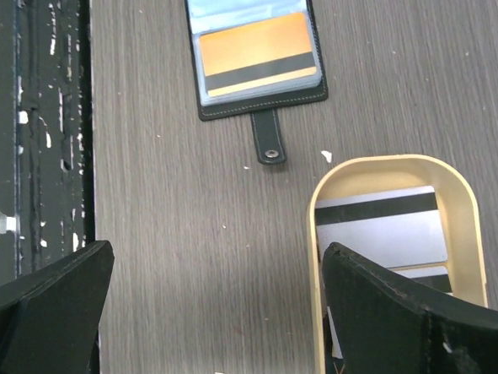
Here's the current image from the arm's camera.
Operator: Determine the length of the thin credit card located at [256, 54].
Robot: Around 8.7 cm long.
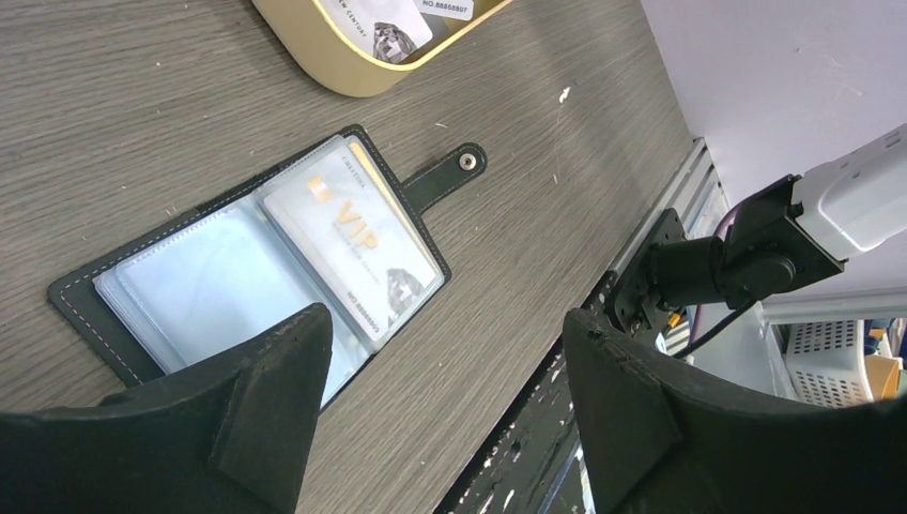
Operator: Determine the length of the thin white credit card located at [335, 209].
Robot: Around 9.0 cm long.
